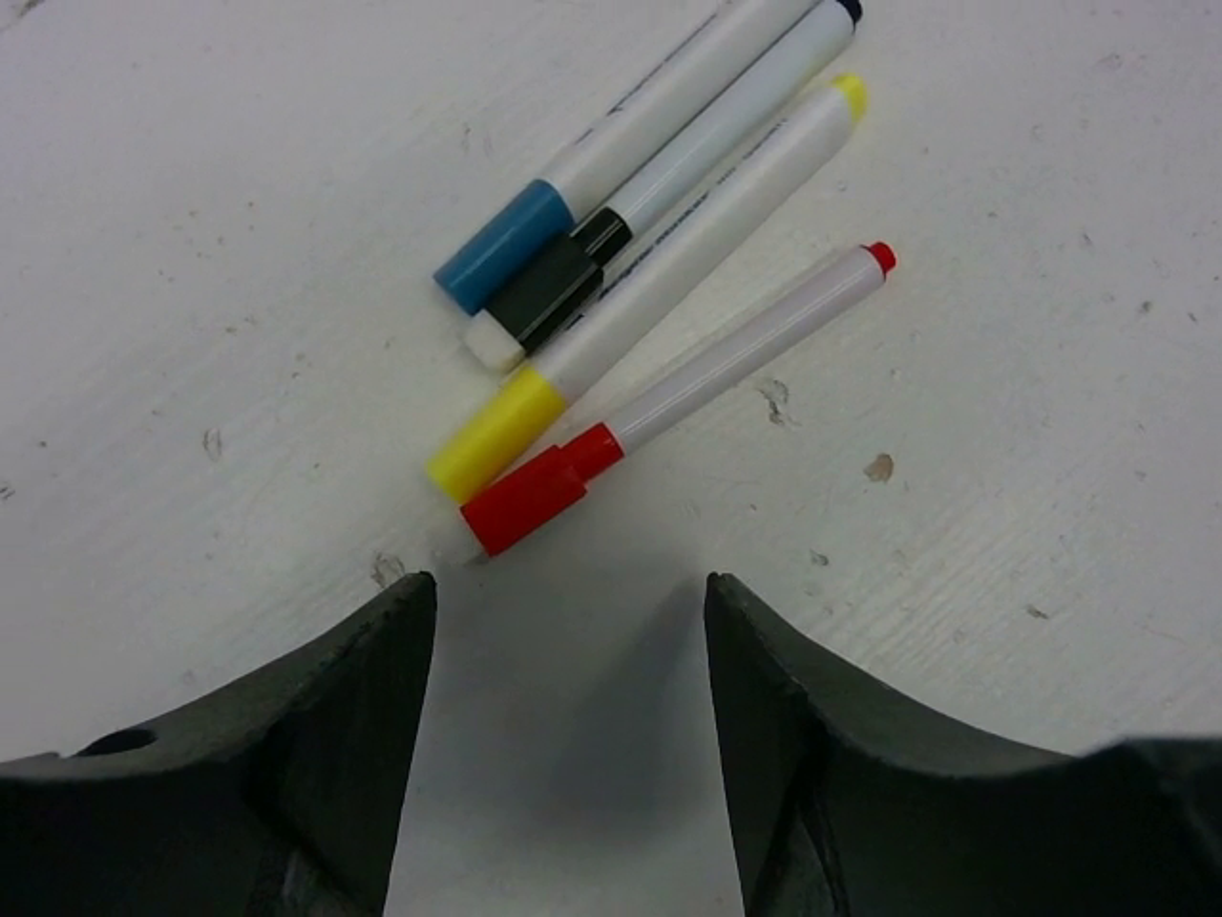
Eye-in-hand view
width of the red cap located at (527, 497)?
approx. 0.5 in

Report the longest visible dimension of the blue cap located at (537, 214).
approx. 1.2 in

What would you say the width of the black cap located at (531, 306) is?
approx. 0.5 in

Along whichever side is longest, how long is the red cap located at (527, 497)?
approx. 1.4 in

To grasp the blue cap located at (537, 214), what opening width is needed?
approx. 0.5 in

Would you mind estimating how wide the yellow cap located at (527, 405) is?
approx. 0.5 in

How long is the yellow cap located at (527, 405)?
approx. 1.2 in

how long is the black cap located at (531, 306)
approx. 1.3 in

